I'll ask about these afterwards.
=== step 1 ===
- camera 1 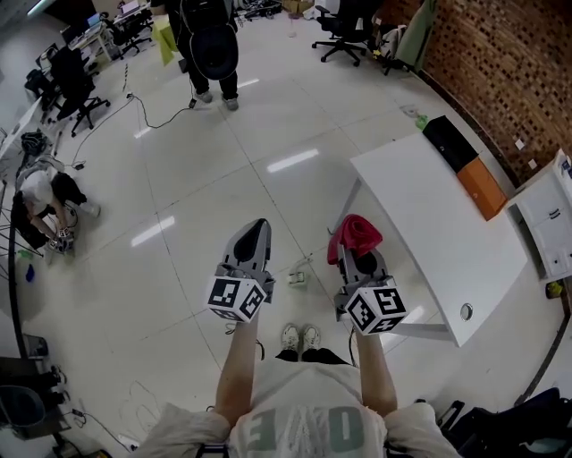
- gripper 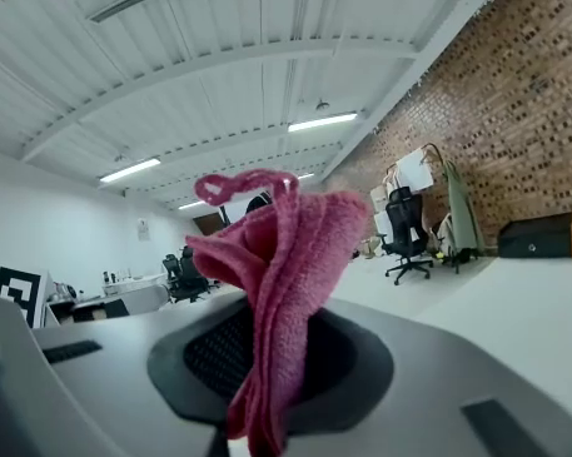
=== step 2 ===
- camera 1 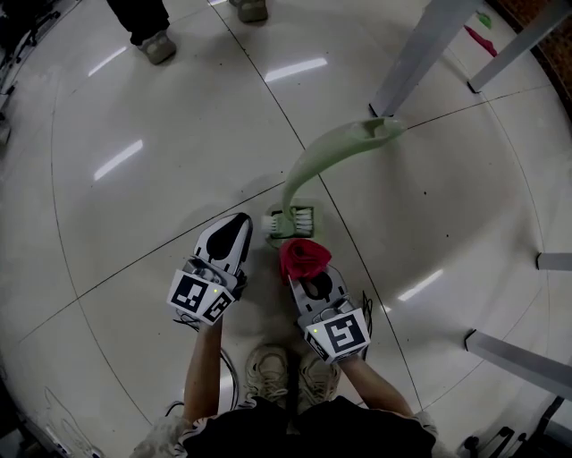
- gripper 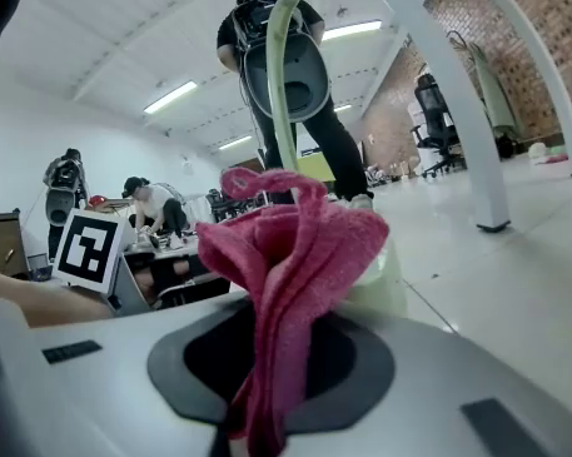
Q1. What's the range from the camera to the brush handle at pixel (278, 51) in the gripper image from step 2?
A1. Looking through the camera, the brush handle at pixel (278, 51) in the gripper image from step 2 is about 15 cm away.

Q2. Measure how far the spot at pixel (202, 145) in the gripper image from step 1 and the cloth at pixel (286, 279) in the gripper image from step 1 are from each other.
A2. The spot at pixel (202, 145) in the gripper image from step 1 and the cloth at pixel (286, 279) in the gripper image from step 1 are 368 cm apart.

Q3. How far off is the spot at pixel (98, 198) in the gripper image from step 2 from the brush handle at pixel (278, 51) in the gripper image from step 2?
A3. The vector from the brush handle at pixel (278, 51) in the gripper image from step 2 to the spot at pixel (98, 198) in the gripper image from step 2 has a length of 346 cm.

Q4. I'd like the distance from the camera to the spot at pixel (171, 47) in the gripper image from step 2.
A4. Seen from the camera, the spot at pixel (171, 47) in the gripper image from step 2 lies at a depth of 176 cm.

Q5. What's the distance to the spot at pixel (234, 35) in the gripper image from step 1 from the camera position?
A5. The photo places the spot at pixel (234, 35) in the gripper image from step 1 at a depth of 120 cm.

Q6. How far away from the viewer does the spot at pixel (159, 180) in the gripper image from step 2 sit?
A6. In camera coordinates, the spot at pixel (159, 180) in the gripper image from step 2 has a depth of 366 cm.

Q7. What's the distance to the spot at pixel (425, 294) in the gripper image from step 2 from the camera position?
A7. Relative to the camera, the spot at pixel (425, 294) in the gripper image from step 2 sits at a depth of 22 cm.

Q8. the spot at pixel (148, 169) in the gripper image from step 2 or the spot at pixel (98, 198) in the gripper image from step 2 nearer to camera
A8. Weighing the spot at pixel (148, 169) in the gripper image from step 2 against the spot at pixel (98, 198) in the gripper image from step 2 for camera distance, the nearer is the spot at pixel (98, 198) in the gripper image from step 2.

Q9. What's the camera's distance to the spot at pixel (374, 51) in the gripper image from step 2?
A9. The estimated depth of the spot at pixel (374, 51) in the gripper image from step 2 from the camera is 292 cm.

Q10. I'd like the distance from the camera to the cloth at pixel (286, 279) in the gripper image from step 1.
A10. Along the camera's viewing axis, the cloth at pixel (286, 279) in the gripper image from step 1 is 8 cm out.

